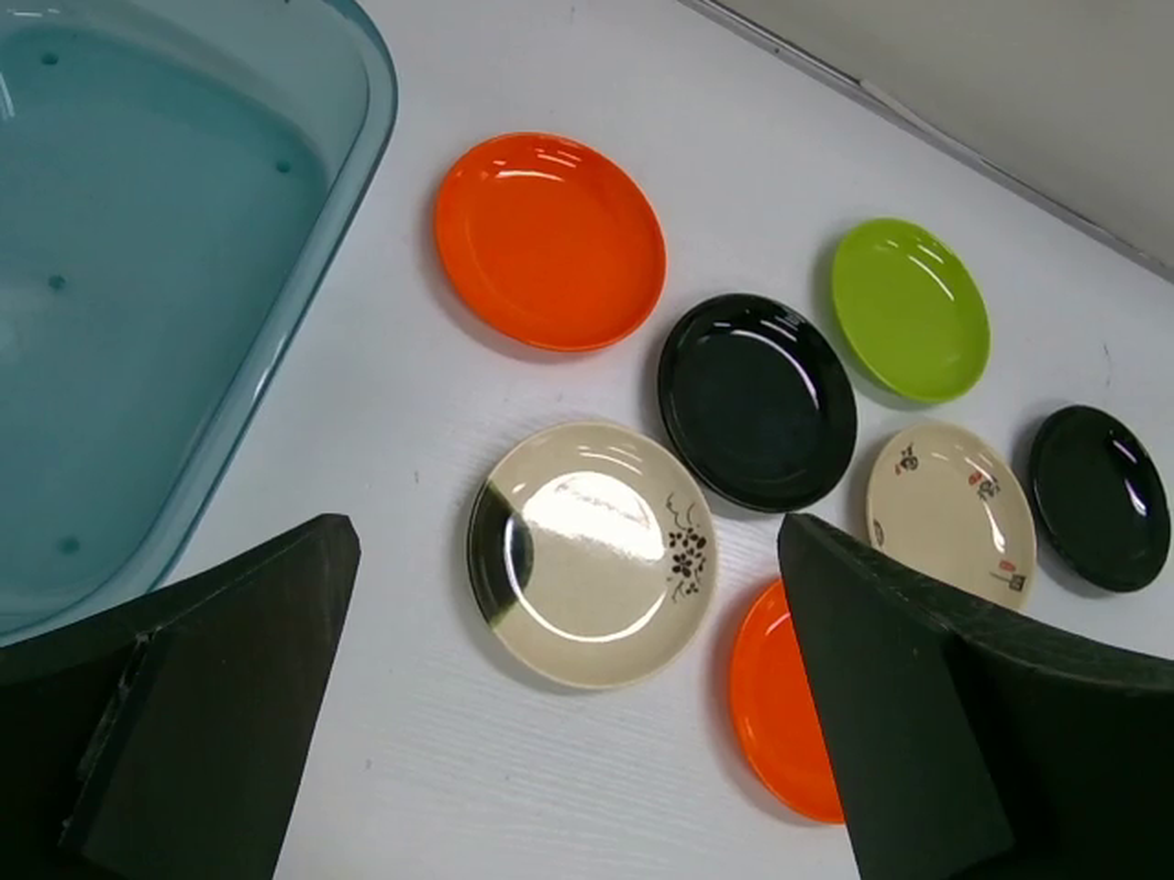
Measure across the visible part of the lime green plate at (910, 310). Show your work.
True span ≈ 14.8 cm
Opposite edges: (867, 222), (954, 396)
Span in pixels = √((954 - 867)² + (396 - 222)²) = 195 px
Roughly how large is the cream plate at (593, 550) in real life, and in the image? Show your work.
True span ≈ 15.3 cm
Opposite edges: (592, 422), (592, 686)
Span in pixels = 686 - 422 = 264 px
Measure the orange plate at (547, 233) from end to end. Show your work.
True span ≈ 15.0 cm
Opposite edges: (464, 158), (635, 329)
Span in pixels = √((635 - 464)² + (329 - 158)²) = 242 px
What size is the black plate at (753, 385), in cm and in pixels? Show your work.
True span ≈ 14.8 cm
Opposite edges: (693, 309), (820, 498)
Span in pixels = √((820 - 693)² + (498 - 309)²) = 228 px
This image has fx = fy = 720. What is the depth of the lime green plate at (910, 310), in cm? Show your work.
Distance = focal length × true span / span in pixels = 720 × 14.8 / 195 = 54.6 cm
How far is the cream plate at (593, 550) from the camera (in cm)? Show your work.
Distance = focal length × true span / span in pixels = 720 × 15.3 / 264 = 41.7 cm
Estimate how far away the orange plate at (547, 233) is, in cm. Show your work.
Distance = focal length × true span / span in pixels = 720 × 15.0 / 242 = 44.6 cm
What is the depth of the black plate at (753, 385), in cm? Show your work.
Distance = focal length × true span / span in pixels = 720 × 14.8 / 228 = 46.7 cm
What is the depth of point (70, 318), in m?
0.358
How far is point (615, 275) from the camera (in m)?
0.465
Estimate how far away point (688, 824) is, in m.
0.399
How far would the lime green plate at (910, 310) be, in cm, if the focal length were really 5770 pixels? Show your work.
Distance = focal length × true span / span in pixels = 5770 × 14.8 / 195 = 437.9 cm
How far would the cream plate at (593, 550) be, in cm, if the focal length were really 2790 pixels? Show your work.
Distance = focal length × true span / span in pixels = 2790 × 15.3 / 264 = 161.7 cm
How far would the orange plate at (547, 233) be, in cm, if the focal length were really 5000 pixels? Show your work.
Distance = focal length × true span / span in pixels = 5000 × 15.0 / 242 = 309.9 cm
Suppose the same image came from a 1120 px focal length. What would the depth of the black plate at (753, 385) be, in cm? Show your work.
Distance = focal length × true span / span in pixels = 1120 × 14.8 / 228 = 72.7 cm
